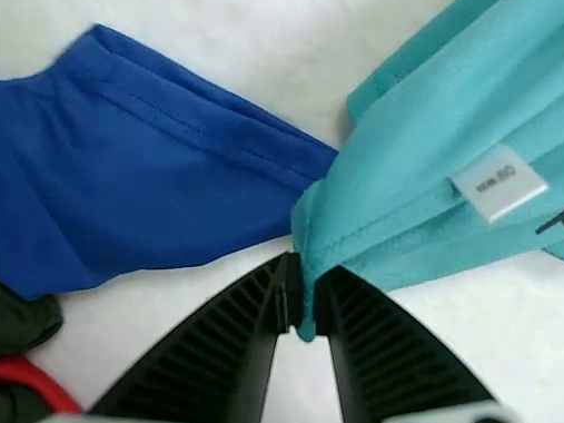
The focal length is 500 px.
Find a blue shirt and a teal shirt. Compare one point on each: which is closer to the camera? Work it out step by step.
Blue shirt: pixel (120, 188), depth ≈ 18.2 cm
Teal shirt: pixel (508, 88), depth ≈ 13.5 cm
Comparison: 13.5 < 18.2
Closer: teal shirt
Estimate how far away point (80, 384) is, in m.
0.224
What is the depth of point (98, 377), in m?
0.221
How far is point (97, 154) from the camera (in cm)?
18.3
